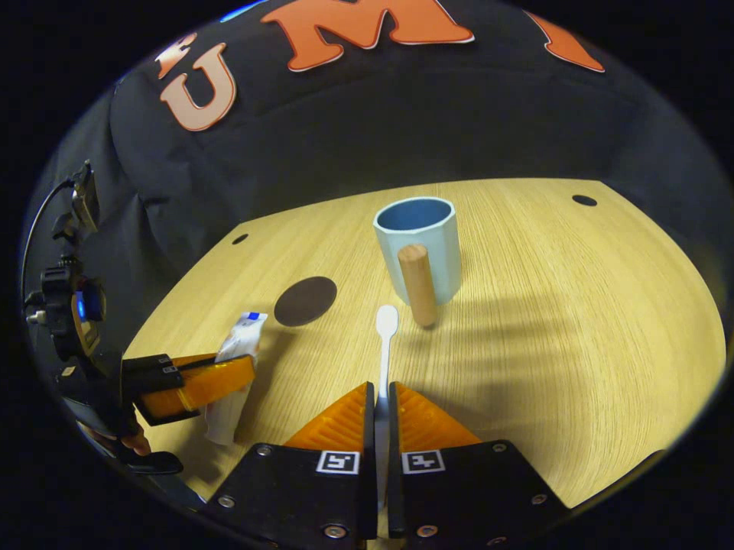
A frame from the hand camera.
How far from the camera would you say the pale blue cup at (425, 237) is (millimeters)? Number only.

184

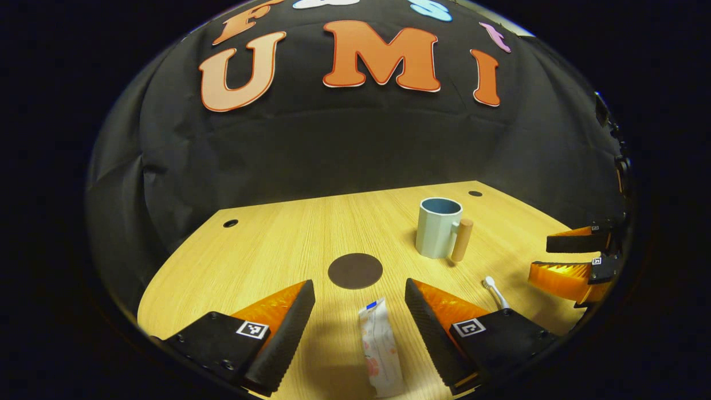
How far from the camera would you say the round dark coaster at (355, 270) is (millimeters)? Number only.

276

